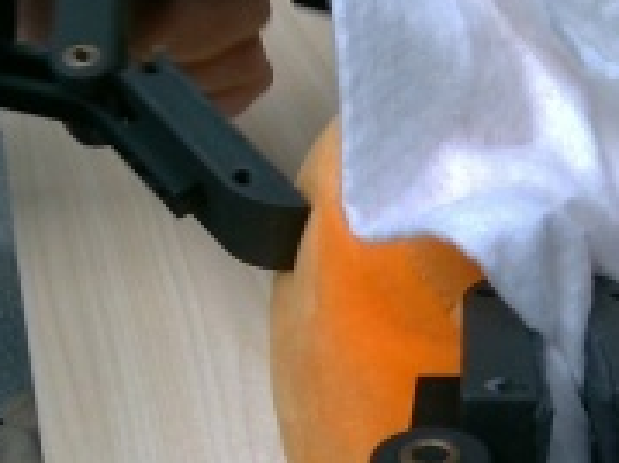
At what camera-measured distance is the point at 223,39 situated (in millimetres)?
215

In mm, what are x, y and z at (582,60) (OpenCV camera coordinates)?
(38, -24, 101)

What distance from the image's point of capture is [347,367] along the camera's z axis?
10.9 centimetres

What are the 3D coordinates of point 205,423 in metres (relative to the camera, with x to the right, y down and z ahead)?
(-0.030, 0.057, 0.232)

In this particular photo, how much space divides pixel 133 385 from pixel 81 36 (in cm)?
12.8

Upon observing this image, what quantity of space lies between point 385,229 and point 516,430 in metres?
0.034

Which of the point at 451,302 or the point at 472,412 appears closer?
the point at 472,412

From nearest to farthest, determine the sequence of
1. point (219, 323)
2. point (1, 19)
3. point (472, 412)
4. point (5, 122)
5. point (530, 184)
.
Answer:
point (472, 412), point (530, 184), point (1, 19), point (219, 323), point (5, 122)

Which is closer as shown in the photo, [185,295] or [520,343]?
[520,343]

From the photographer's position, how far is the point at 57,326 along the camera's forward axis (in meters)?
0.283

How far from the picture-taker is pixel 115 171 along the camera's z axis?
334 mm

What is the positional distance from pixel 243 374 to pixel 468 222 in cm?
16.1

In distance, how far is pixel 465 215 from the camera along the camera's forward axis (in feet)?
0.299

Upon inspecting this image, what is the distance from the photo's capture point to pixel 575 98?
97mm

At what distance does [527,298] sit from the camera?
86 mm

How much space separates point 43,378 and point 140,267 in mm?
49

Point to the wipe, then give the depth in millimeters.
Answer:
(537, 126), 100 millimeters

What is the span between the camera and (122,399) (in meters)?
0.250
